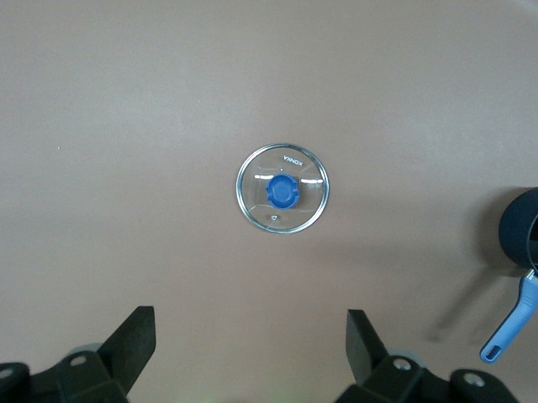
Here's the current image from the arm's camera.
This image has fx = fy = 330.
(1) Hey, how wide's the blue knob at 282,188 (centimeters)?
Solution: 5.4 cm
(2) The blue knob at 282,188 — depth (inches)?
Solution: 22.2 in
